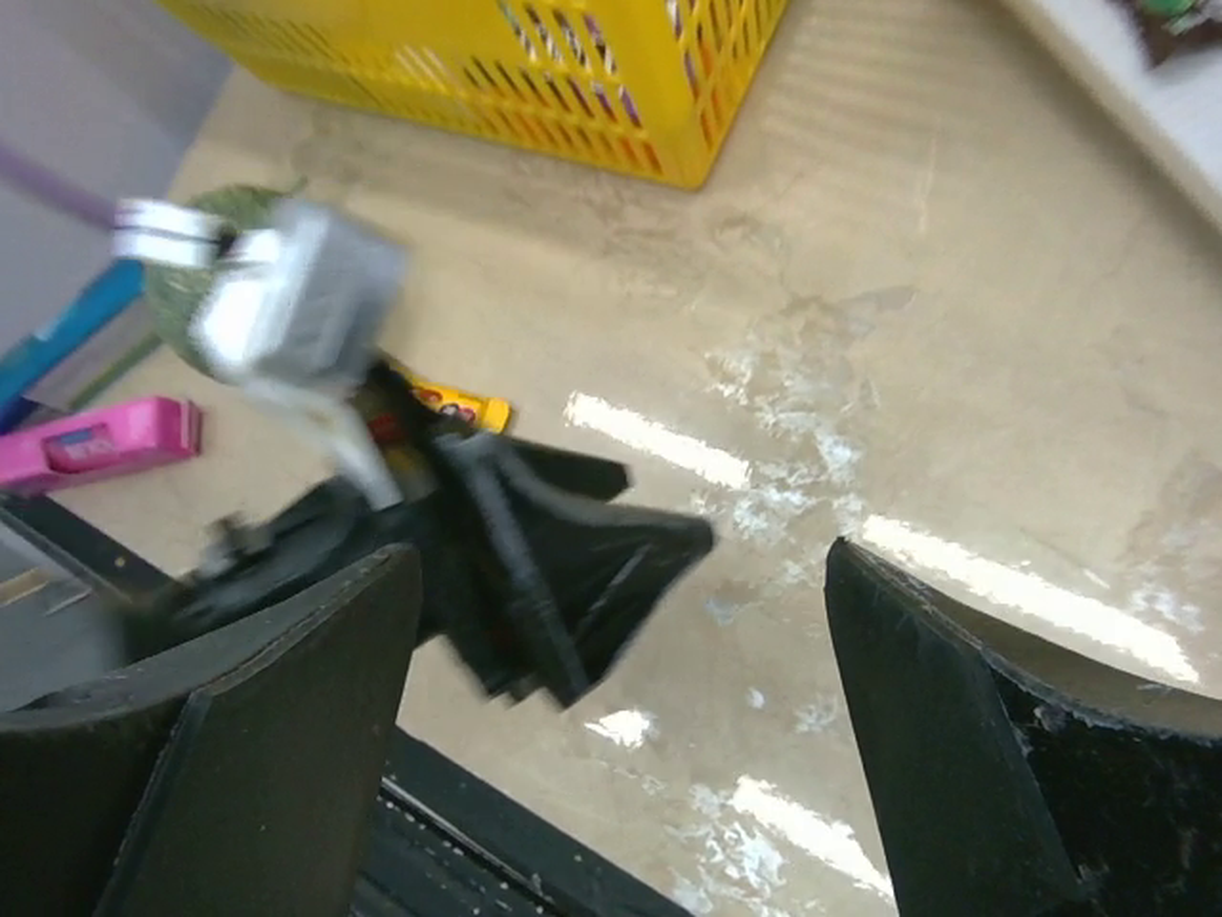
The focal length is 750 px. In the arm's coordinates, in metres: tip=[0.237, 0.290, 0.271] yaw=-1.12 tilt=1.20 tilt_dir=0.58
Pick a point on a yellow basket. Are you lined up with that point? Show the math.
Yellow basket: pixel (631, 86)
Going straight down, the gripper lands at: (788, 647)
Offset right in the image: about -0.038 m
Offset up in the image: about 0.245 m
Image right, in the arm's axes = (cos(yaw), sin(yaw)) = (cos(-1.12), sin(-1.12)) = (0.436, -0.900)
Image up, in the arm's axes = (-sin(yaw), cos(yaw)) = (0.900, 0.436)
Move = offset right * image right + offset up * image up = -0.038 * (0.436, -0.900) + 0.245 * (0.900, 0.436) = (0.204, 0.141) m
New position = tip + move = (0.237, 0.290) + (0.204, 0.141) = (0.441, 0.431) m
Length of the move = sqrt(0.204^2 + 0.141^2) = 0.248 m
Lined up (within 0.02 m)? 0.248 >= 0.02, so no
